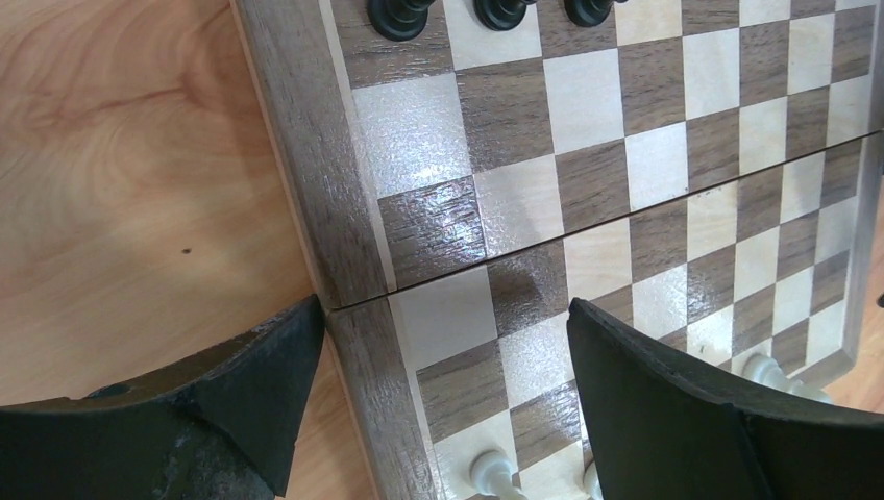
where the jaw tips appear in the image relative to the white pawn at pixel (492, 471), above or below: above
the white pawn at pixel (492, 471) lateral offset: 1.8 cm to the right
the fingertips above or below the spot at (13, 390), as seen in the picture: above
